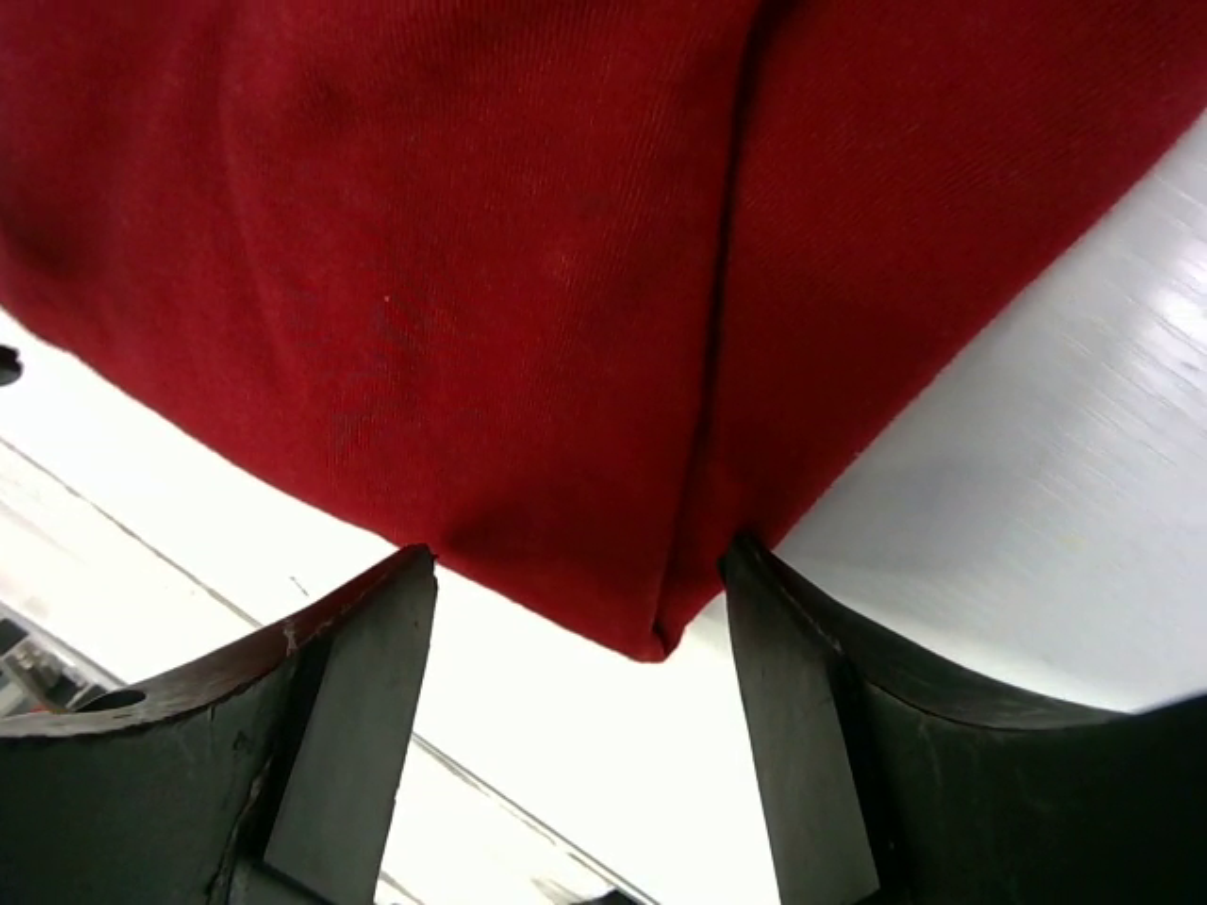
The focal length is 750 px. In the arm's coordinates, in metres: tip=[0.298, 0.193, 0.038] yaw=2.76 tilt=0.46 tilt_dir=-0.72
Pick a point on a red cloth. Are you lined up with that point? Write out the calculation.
Red cloth: at (529, 283)
Where the gripper would land: (581, 554)
Gap right in the image: about -0.006 m
Gap up in the image: about 0.059 m
Image right, in the arm's axes = (cos(yaw), sin(yaw)) = (cos(2.76), sin(2.76)) = (-0.928, 0.372)
Image up, in the arm's axes = (-sin(yaw), cos(yaw)) = (-0.372, -0.928)
Move = gap right * image right + gap up * image up = -0.006 * (-0.928, 0.372) + 0.059 * (-0.372, -0.928) = (-0.016, -0.057) m
Target = tip + move = (0.298, 0.193) + (-0.016, -0.057) = (0.282, 0.136) m
Length of the move = sqrt((-0.016)^2 + (-0.057)^2) = 0.059 m
Lined up (within 0.02 m)? 0.059 >= 0.02, so no
